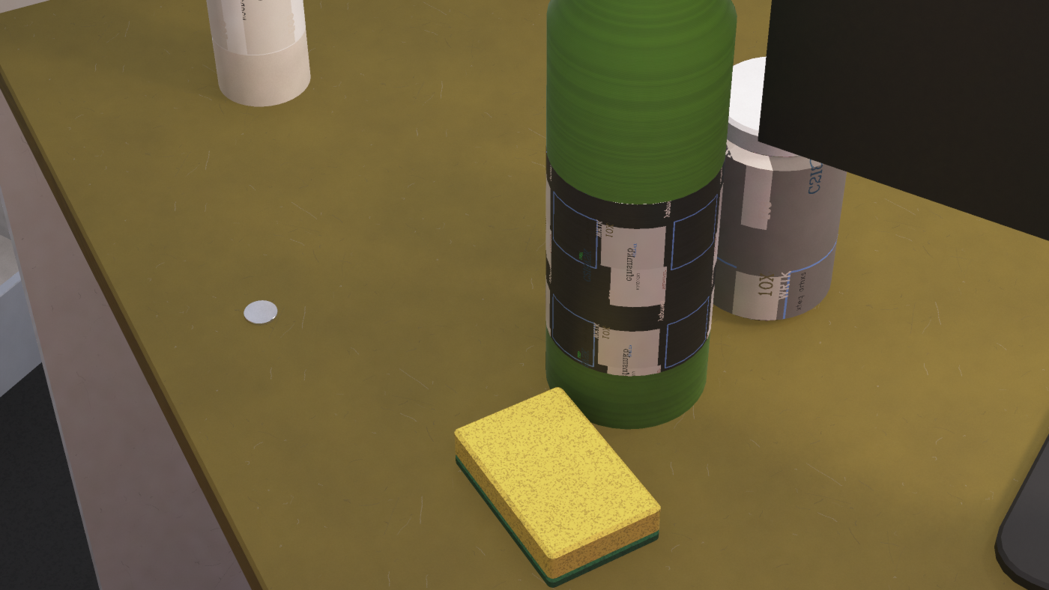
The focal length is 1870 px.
Taking depth into account, the point at 937,210 and the point at 746,256 are 169 mm apart.
The distance from the camera to the sponge at pixel 557,486 is 928 mm.
Straight-line distance, the coin at pixel 261,312 to the point at 573,449: 216 mm.
Seen from the camera, the coin at pixel 261,312 lies at a depth of 1056 mm.
The photo places the point at 687,284 at a depth of 932 mm.
